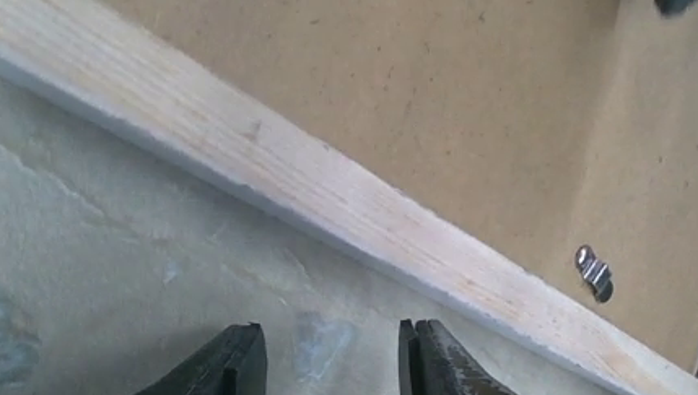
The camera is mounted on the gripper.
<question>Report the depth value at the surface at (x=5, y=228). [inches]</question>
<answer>About 4.8 inches.</answer>
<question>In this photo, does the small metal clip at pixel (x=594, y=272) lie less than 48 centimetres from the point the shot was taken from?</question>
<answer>Yes.</answer>
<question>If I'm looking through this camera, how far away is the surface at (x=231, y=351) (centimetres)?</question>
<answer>The surface at (x=231, y=351) sits about 12.1 centimetres away.</answer>
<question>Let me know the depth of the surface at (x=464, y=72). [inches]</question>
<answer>Close to 6.6 inches.</answer>
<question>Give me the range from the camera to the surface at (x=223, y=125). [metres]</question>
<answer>0.123 metres, roughly.</answer>
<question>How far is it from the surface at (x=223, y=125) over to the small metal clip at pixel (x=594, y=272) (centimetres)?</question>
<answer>Around 13.1 centimetres.</answer>
